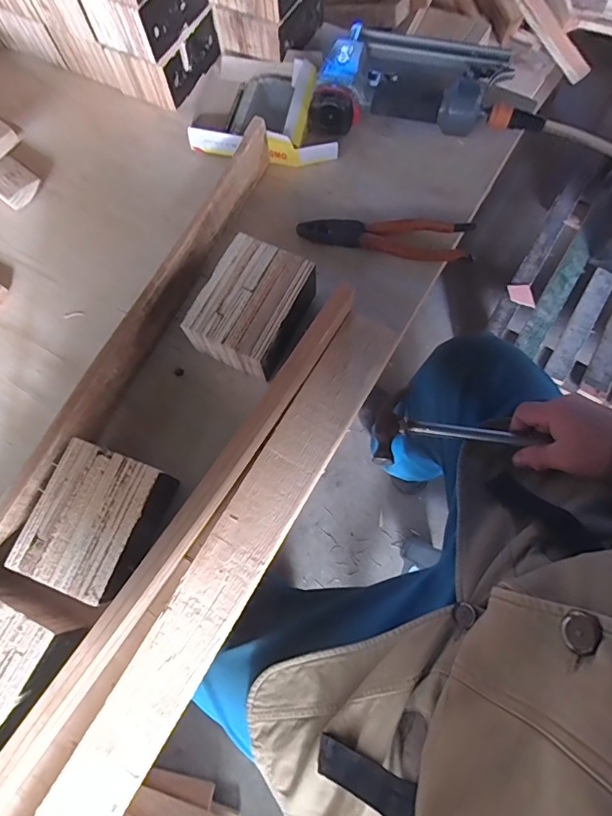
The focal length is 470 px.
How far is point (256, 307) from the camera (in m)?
0.461
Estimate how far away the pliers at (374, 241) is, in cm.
54.3
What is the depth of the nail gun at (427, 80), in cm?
58.8
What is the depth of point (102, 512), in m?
0.398
